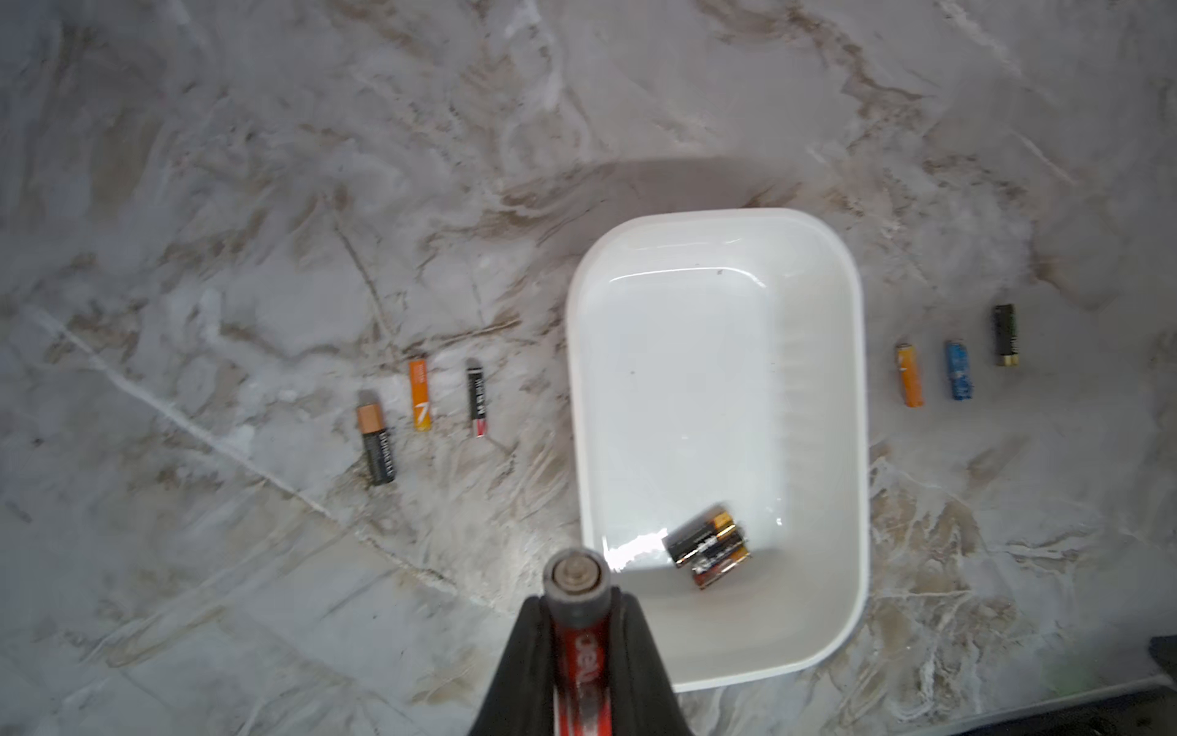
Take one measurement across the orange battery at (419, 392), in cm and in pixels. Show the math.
Real span ≈ 4.4 cm
Edges: (417, 359), (422, 430)
Apparent span = sqrt((422 - 417)^2 + (430 - 359)^2) = 71 px
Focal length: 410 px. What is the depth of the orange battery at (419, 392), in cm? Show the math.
Depth = focal length * real span / apparent span = 410 * 4.4 / 71 = 25.4 cm
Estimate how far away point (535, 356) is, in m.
0.276
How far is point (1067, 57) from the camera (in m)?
0.311
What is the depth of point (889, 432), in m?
0.311
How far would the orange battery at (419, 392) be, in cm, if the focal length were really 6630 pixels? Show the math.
Depth = focal length * real span / apparent span = 6630 * 4.4 / 71 = 410.9 cm
